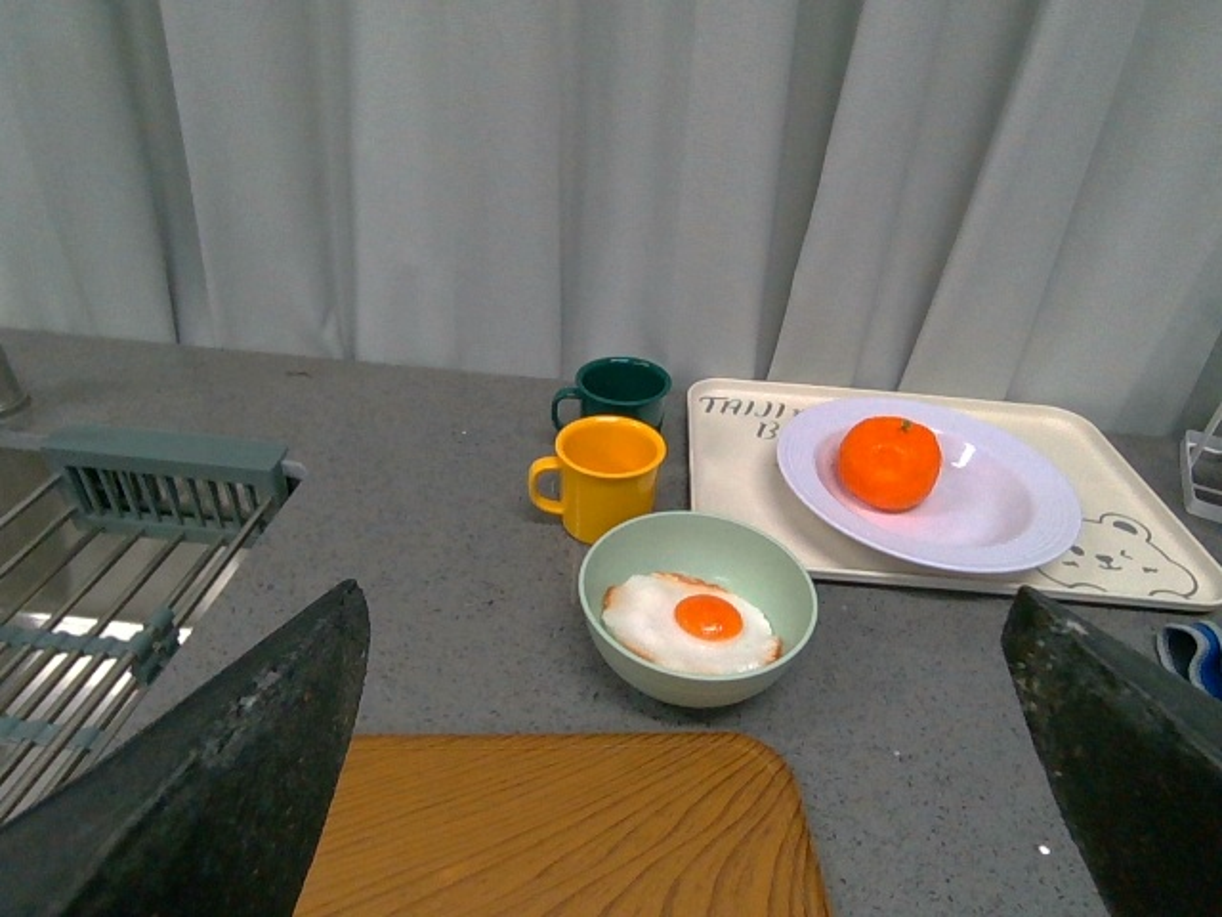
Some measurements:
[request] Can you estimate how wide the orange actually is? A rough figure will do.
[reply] 7 cm
